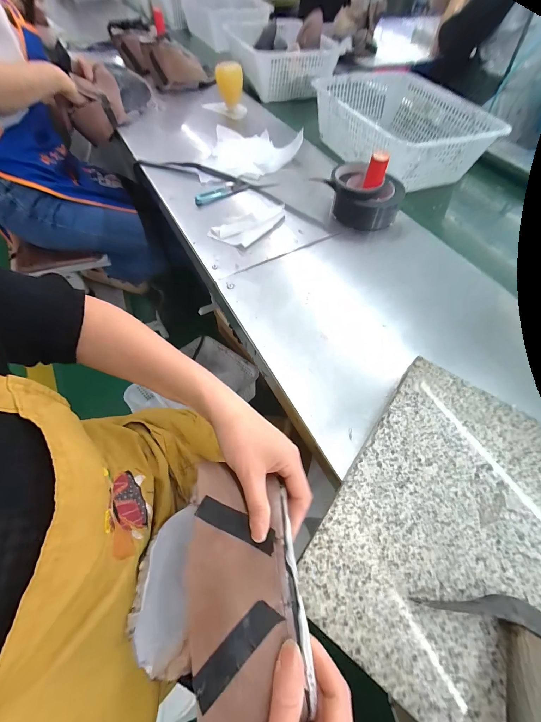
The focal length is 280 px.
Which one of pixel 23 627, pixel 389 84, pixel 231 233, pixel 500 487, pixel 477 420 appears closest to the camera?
pixel 23 627

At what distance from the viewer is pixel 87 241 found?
0.85 metres

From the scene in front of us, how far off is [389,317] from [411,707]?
1.463ft

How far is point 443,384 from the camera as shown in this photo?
0.34 meters

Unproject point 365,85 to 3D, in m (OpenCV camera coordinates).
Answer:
(0.252, -0.729, 0.730)

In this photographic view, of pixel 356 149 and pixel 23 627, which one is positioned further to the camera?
pixel 356 149

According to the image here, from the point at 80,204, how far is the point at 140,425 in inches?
29.36

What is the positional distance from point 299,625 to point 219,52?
1767 mm

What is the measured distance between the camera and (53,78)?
0.67 metres

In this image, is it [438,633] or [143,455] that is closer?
[438,633]

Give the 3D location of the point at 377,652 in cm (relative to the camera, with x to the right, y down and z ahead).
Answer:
(8.6, 23.4, 22.1)

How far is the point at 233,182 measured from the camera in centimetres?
58.7

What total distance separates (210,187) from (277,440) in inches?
22.40

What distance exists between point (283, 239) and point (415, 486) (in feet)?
1.38

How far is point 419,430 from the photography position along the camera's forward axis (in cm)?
30.9

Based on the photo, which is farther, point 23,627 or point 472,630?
point 472,630

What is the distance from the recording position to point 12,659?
4.65 inches

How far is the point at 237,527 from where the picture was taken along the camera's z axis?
24.1 centimetres

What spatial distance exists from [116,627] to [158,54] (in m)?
1.22

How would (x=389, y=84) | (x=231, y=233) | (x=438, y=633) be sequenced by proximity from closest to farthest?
1. (x=438, y=633)
2. (x=231, y=233)
3. (x=389, y=84)

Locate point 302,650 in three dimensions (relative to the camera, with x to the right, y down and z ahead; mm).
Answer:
(22, 202, 192)

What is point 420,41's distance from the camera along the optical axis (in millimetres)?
1280

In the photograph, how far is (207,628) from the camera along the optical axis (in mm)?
204
